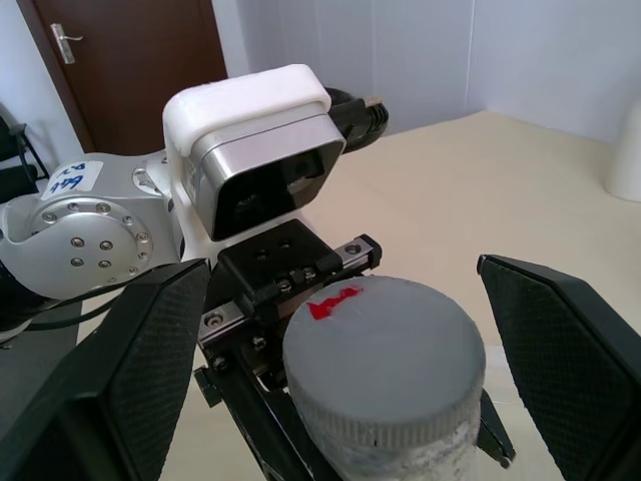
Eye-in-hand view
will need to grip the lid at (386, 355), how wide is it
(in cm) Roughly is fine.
about 4 cm

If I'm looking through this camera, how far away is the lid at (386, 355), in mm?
about 84 mm

